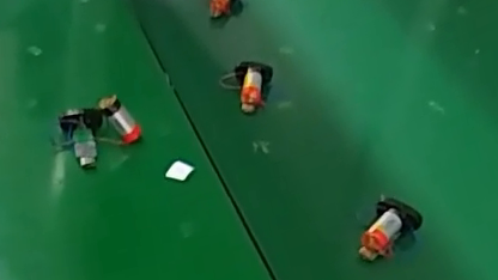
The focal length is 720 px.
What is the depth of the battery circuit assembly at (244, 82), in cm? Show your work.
Endpoints: (238, 96), (273, 69)
True size ≈ 3.8 cm
Size in pixels = sqrt((273 - 238)^2 + (96 - 69)^2) = 44 px
Depth = focal length * true size / size in pixels = 720 * 3.8 / 44 = 62.2 cm
